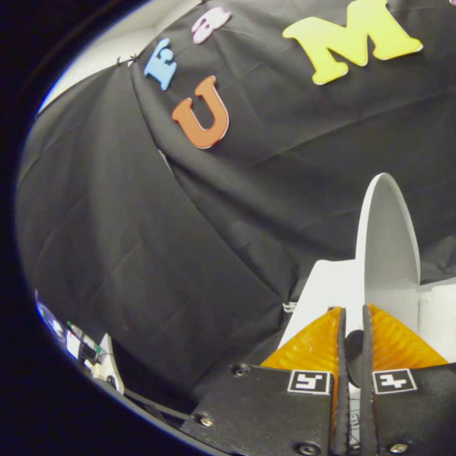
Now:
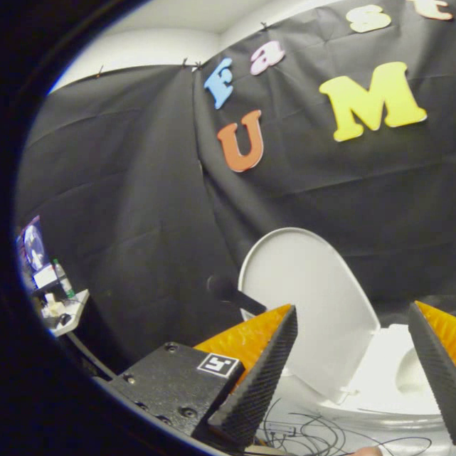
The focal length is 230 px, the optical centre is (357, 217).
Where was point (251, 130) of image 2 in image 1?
[209, 99]
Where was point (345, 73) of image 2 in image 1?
[311, 15]
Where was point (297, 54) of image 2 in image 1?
[246, 10]
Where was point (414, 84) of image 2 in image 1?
[399, 15]
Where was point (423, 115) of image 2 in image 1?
[418, 45]
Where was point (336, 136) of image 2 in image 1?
[316, 80]
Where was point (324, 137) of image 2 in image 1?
[300, 84]
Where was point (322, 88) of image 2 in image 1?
[286, 33]
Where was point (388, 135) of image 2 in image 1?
[379, 70]
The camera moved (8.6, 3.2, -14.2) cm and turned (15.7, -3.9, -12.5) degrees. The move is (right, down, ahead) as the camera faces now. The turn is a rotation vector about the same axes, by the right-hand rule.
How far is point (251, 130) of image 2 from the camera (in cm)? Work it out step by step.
Match in image 1: (209, 99)
Lens distortion: too large to triangulate
Depth by eye ≈ 93.7 cm
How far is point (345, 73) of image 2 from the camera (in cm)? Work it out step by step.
Match in image 1: (311, 15)
Lens distortion: too large to triangulate
Depth by eye ≈ 76.0 cm
